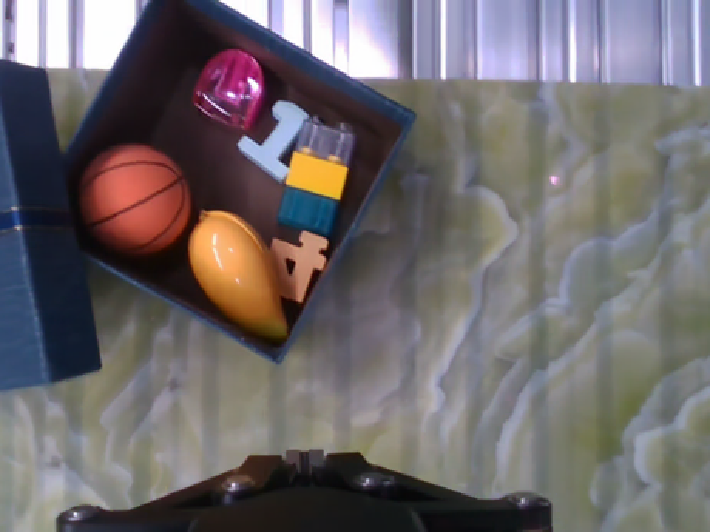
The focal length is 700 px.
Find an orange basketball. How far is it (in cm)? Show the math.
Position in the image: (133, 184)
Edge pixels: (135, 145), (135, 255)
Span in pixels = 255 − 145 = 110 px
Physical span ≈ 5.8 cm
Distance = focal length × physical span ÷ span in pixels = 700 × 5.8 ÷ 110 = 36.9 cm
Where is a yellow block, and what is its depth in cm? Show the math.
Position in the image: (318, 176)
Edge pixels: (290, 168), (345, 184)
Span in pixels = √((345 − 290)² + (184 − 168)²) = 57 px
Physical span ≈ 3.2 cm
Distance = focal length × physical span ÷ span in pixels = 700 × 3.2 ÷ 57 = 39.3 cm
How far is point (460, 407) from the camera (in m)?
0.425
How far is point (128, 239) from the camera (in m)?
0.369
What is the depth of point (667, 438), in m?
0.429
